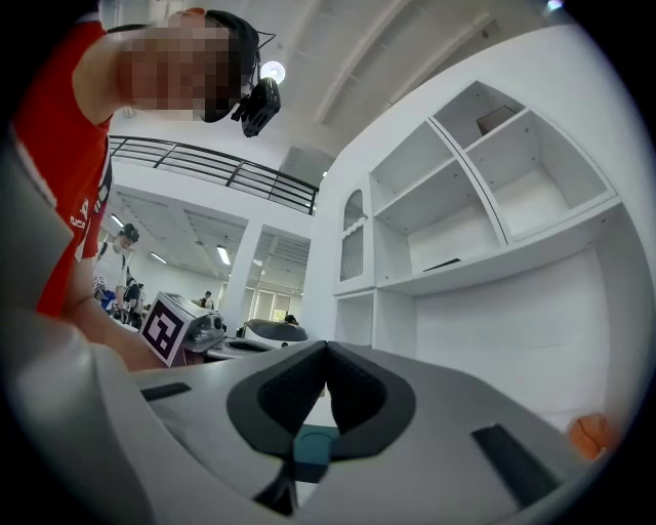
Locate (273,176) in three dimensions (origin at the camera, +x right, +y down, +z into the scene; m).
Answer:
(-1.023, -1.559, 2.546)

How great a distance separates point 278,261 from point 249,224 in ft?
4.98

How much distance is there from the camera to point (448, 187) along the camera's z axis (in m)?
0.42

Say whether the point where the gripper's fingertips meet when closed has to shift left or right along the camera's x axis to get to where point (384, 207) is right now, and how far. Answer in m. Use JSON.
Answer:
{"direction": "right", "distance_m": 0.230}

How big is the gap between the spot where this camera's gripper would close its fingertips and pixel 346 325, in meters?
0.66

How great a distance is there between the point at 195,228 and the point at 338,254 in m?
3.26

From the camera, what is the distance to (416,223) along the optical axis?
62.5cm

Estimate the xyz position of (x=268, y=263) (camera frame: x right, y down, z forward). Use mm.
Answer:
(-1406, 29, 3437)

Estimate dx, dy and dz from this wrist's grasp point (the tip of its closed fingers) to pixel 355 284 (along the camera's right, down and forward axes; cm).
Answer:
(11.2, 3.9, 50.6)

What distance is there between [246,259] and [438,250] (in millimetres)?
1907

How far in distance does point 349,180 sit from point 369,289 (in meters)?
1.48

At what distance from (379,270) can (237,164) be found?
10.247 ft

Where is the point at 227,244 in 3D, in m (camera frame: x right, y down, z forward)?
(-2.213, -0.374, 3.003)

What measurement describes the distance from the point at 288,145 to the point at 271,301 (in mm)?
5096

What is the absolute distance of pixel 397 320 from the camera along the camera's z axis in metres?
0.52

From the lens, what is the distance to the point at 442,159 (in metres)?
0.57

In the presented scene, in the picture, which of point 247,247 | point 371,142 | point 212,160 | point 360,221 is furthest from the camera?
point 212,160

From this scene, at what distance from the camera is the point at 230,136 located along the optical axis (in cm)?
257.2

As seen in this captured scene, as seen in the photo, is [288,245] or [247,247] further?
[288,245]

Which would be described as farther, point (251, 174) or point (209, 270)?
point (209, 270)

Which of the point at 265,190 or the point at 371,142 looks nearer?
the point at 371,142

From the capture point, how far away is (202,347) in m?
0.14

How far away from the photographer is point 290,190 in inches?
106.02

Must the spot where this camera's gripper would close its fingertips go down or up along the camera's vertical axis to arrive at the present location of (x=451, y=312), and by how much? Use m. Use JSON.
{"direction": "down", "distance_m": 0.126}

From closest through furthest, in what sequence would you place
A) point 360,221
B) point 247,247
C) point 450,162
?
point 450,162 → point 360,221 → point 247,247

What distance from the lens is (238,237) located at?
270.9 cm

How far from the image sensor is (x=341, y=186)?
1.78 metres
